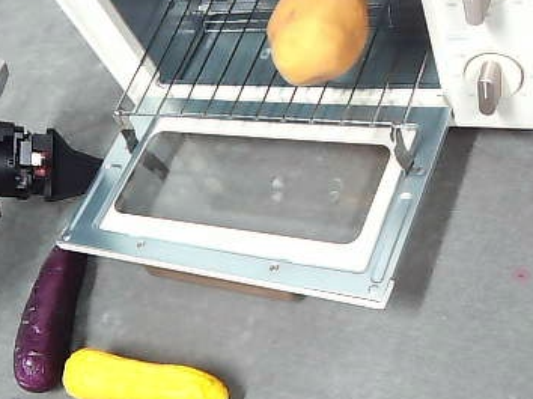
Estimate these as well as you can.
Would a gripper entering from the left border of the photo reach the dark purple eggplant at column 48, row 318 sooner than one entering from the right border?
yes
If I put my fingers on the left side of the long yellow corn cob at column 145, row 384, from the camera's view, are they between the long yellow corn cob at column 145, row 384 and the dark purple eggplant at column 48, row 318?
yes
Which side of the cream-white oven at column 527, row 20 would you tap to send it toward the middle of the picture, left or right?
right
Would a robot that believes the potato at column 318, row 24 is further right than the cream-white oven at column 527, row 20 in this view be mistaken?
yes
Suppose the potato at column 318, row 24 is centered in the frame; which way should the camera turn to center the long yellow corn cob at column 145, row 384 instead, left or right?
left
